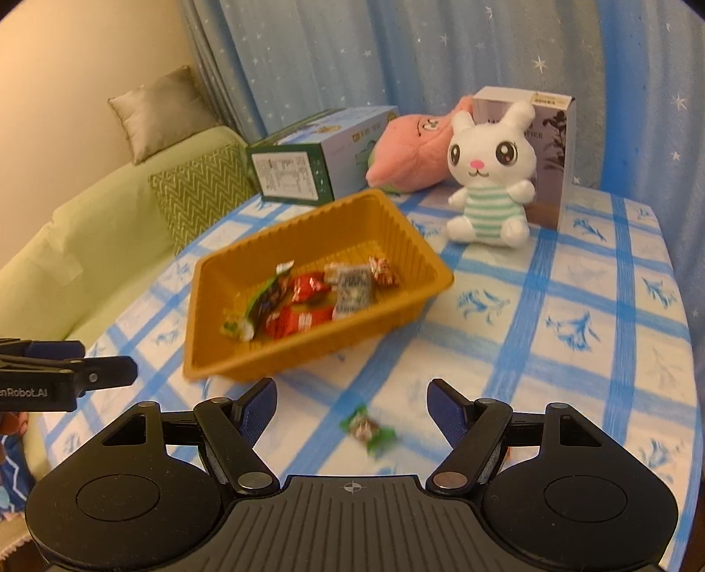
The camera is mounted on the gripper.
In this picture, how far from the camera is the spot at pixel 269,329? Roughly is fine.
37 centimetres
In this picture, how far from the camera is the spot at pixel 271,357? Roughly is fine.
30 centimetres
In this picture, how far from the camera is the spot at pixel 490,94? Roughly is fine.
38 centimetres
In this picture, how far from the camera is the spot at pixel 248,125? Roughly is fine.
135 centimetres
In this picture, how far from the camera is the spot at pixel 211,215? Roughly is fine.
123 centimetres
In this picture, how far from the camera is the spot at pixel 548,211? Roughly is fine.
41 centimetres
